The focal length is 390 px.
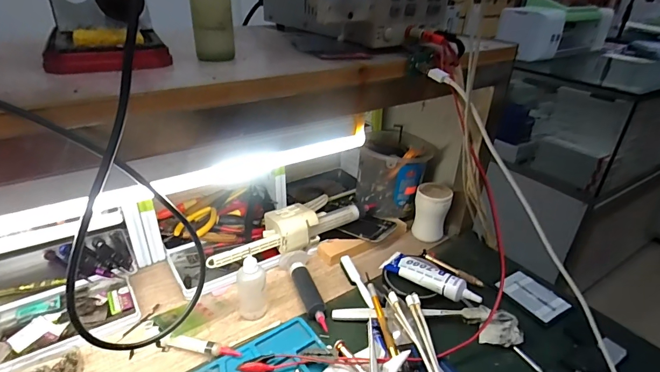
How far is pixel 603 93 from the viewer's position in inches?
37.89

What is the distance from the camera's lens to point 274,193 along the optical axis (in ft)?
2.074

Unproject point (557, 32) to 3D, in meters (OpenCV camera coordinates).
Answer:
(0.661, -0.445, 1.124)

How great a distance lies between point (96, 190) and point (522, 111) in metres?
1.213

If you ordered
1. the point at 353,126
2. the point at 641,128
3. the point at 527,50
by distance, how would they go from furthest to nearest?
the point at 527,50 → the point at 641,128 → the point at 353,126

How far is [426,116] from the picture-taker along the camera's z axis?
660mm

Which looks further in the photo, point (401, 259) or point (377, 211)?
point (377, 211)

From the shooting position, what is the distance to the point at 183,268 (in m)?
0.557

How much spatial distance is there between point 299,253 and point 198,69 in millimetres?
301

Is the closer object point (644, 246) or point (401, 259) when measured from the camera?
point (401, 259)

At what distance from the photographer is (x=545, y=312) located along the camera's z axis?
1.607ft

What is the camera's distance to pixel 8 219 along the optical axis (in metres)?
0.441

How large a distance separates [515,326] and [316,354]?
23.7 cm

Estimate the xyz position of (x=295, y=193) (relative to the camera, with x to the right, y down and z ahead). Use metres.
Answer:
(-0.069, 0.015, 0.766)

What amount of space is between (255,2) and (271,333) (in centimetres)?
49.5

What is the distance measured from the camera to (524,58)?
1141 mm

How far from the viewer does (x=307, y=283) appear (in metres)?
0.515

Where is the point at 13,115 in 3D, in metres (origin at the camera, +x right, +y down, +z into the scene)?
(-0.191, -0.043, 0.234)

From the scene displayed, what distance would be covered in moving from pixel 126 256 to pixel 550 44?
1218 millimetres

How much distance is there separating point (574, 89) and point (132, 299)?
1.122 metres

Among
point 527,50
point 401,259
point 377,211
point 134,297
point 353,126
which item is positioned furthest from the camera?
point 527,50

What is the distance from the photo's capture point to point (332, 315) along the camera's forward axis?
1.575 ft
